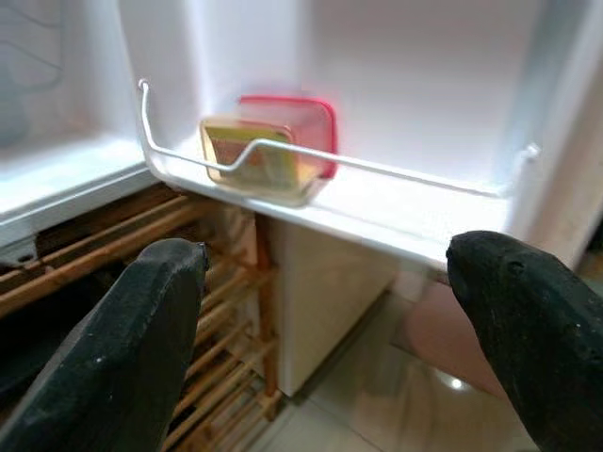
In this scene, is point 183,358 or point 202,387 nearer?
point 183,358

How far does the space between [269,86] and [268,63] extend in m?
0.018

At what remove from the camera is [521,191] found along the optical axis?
8.20 inches

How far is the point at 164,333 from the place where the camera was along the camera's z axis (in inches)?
2.72

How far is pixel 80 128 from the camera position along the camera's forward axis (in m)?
0.527

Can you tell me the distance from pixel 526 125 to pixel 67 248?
0.415 m

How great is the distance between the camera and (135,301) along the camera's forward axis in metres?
0.065

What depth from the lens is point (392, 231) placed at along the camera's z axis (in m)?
0.268

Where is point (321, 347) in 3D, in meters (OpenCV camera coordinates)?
(0.046, 0.297, 0.903)

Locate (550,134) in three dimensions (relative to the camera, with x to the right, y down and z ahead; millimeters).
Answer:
(123, -44, 187)

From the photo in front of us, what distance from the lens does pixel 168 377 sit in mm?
72

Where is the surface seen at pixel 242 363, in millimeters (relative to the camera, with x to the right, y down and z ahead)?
(-123, 290, 779)

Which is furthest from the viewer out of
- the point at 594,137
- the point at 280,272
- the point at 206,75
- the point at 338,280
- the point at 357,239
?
the point at 338,280

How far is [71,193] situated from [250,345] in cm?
48.4

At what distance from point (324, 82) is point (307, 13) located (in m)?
0.050

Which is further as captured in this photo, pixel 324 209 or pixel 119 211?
pixel 119 211

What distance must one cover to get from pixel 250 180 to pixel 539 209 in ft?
0.652

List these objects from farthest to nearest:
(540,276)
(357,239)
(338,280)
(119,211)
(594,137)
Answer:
(338,280), (119,211), (357,239), (594,137), (540,276)

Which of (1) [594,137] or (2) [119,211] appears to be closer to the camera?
(1) [594,137]

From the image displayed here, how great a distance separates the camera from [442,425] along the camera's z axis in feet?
2.868

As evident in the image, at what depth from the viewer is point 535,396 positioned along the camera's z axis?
0.070m

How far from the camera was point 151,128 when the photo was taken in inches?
13.66

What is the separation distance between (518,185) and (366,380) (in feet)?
2.826
